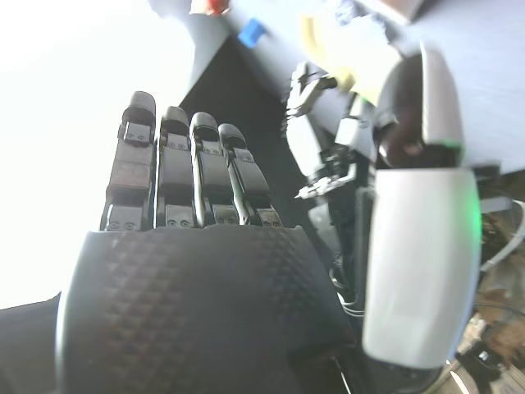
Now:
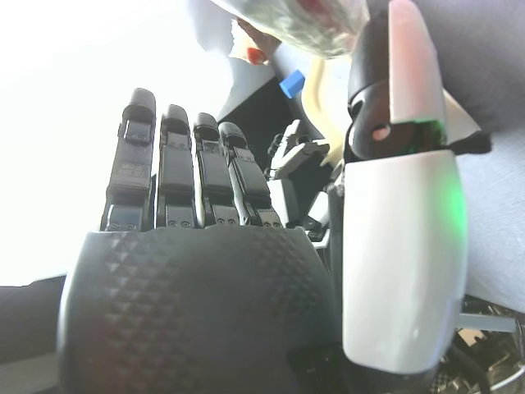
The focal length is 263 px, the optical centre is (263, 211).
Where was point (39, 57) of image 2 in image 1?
[9, 53]
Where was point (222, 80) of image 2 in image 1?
[183, 46]
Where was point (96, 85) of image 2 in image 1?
[68, 73]
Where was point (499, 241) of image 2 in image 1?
[466, 108]
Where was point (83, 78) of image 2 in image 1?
[54, 68]
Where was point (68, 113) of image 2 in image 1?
[49, 107]
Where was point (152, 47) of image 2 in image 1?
[112, 23]
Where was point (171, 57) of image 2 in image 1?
[131, 31]
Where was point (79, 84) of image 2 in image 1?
[52, 75]
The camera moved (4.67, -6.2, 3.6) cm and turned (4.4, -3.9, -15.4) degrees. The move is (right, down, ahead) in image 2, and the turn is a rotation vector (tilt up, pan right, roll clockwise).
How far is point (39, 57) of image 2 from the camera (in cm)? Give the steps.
Same point in image 1: (9, 53)
Lens distortion: too large to triangulate
Depth: about 33.3 cm
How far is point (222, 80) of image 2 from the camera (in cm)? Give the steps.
Same point in image 1: (183, 46)
Lens distortion: small
Corrected for the turn = (183, 46) rotated by (-4.4, 3.9, 15.4) degrees = (246, 63)
Disparity in x = 246 - 222 = 24 px
Pixels from centre = 246 - 263 = -17 px
Depth = (focal length * move right - pixels from centre * move ahead) / disparity = (263 * 4.67 - (-17) * 3.6) / 24 = (1228.21 - (-61.2)) / 24 = 1289.41 / 24 = 53.7 cm
